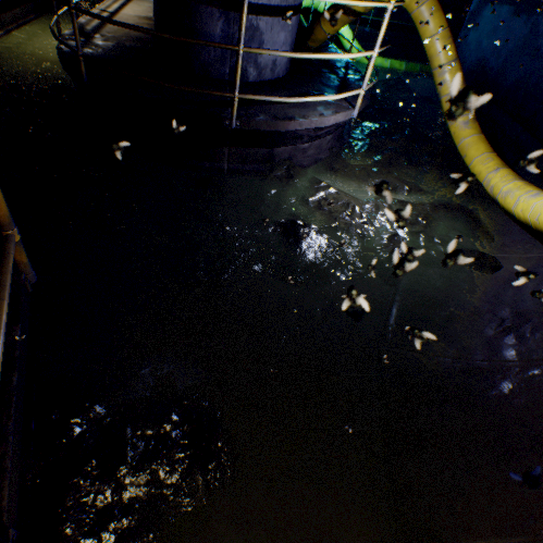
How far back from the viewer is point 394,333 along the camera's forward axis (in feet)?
10.4

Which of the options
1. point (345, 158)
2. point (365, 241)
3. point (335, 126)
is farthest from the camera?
point (345, 158)

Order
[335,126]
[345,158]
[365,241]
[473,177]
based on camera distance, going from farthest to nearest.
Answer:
[345,158], [335,126], [365,241], [473,177]

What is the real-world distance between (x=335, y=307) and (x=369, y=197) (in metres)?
1.96

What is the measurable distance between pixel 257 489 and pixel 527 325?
2630 millimetres

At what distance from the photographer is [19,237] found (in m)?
1.72

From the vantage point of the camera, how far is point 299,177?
15.4 feet

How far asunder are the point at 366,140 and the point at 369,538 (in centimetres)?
520

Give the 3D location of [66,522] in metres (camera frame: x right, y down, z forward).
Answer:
(-0.97, 1.18, 1.72)

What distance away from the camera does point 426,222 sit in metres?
4.35

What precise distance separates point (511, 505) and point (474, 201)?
3.92m

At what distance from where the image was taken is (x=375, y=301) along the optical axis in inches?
141

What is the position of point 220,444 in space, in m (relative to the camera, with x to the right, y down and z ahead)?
(-0.32, 1.06, 2.24)

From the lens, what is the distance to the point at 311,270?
3.59m

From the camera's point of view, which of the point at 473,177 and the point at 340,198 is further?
the point at 340,198

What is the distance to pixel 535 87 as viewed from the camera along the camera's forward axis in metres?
6.25

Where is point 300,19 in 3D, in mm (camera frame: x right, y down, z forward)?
(671, -5743, 7487)

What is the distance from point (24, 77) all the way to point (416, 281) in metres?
7.49

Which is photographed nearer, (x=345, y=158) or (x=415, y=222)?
(x=415, y=222)

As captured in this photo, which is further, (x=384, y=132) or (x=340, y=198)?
(x=384, y=132)

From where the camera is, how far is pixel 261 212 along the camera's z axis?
163 inches

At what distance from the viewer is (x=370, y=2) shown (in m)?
3.51

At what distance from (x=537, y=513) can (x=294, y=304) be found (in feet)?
6.83
